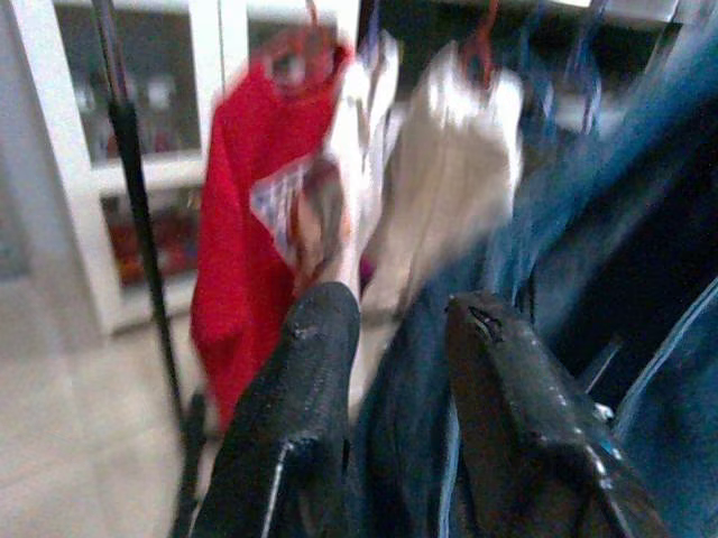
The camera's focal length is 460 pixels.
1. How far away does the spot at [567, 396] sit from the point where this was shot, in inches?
2.5 inches.
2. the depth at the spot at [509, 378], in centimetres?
6.7 centimetres.
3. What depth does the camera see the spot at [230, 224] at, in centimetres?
52.9 centimetres.
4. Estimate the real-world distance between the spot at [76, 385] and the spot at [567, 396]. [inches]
45.9 inches.
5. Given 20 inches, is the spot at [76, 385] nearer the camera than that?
No.
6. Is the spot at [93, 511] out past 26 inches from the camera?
Yes.
